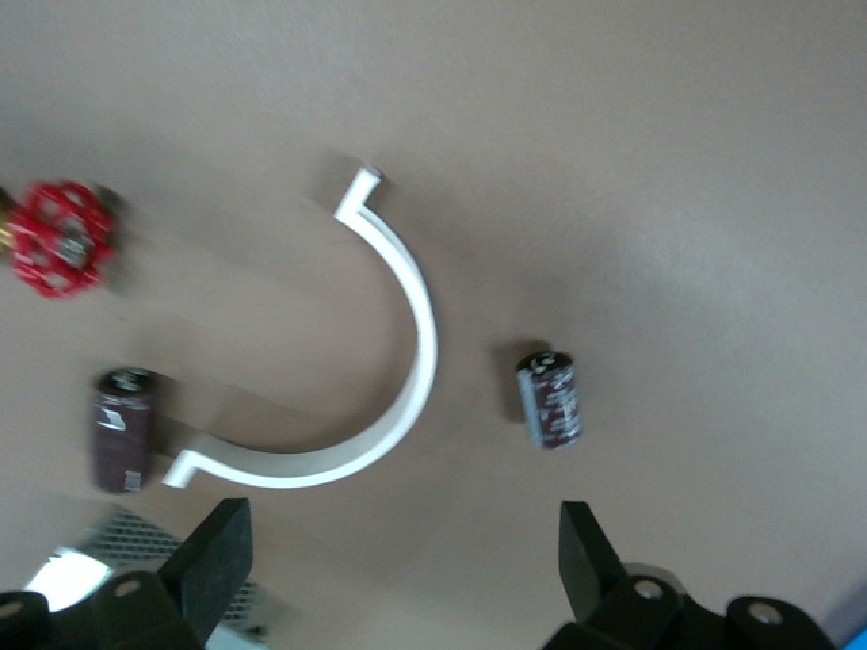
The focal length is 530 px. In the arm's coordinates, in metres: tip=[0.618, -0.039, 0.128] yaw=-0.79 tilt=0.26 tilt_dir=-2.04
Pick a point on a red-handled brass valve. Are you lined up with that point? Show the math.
Red-handled brass valve: at (56, 233)
Where the gripper would land: (398, 364)
Offset right in the image ≈ -0.138 m
Offset up in the image ≈ 0.083 m
Image right, in the arm's axes = (cos(yaw), sin(yaw)) = (cos(-0.79), sin(-0.79)) = (0.704, -0.710)
Image up, in the arm's axes = (-sin(yaw), cos(yaw)) = (0.710, 0.704)
Move = offset right · image right + offset up · image up = -0.138 · (0.704, -0.710) + 0.083 · (0.710, 0.704) = (-0.038, 0.156) m
Target = tip + move = (0.618, -0.039) + (-0.038, 0.156) = (0.580, 0.117) m
Distance to move = √((-0.038)² + 0.156²) = 0.161 m
Lined up (within 0.02 m)? 0.161 ≥ 0.02, so no
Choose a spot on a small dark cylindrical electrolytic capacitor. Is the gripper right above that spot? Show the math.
Small dark cylindrical electrolytic capacitor: at (546, 373)
Where the gripper would land: (398, 364)
Offset right in the image ≈ 0.077 m
Offset up in the image ≈ 0.001 m
Image right, in the arm's axes = (cos(yaw), sin(yaw)) = (cos(-0.79), sin(-0.79)) = (0.704, -0.710)
Image up, in the arm's axes = (-sin(yaw), cos(yaw)) = (0.710, 0.704)
Move = offset right · image right + offset up · image up = 0.077 · (0.704, -0.710) + 0.001 · (0.710, 0.704) = (0.055, -0.054) m
Target = tip + move = (0.618, -0.039) + (0.055, -0.054) = (0.673, -0.093) m
Distance to move = √(0.055² + (-0.054)²) = 0.077 m
Lined up (within 0.02 m)? 0.077 ≥ 0.02, so no
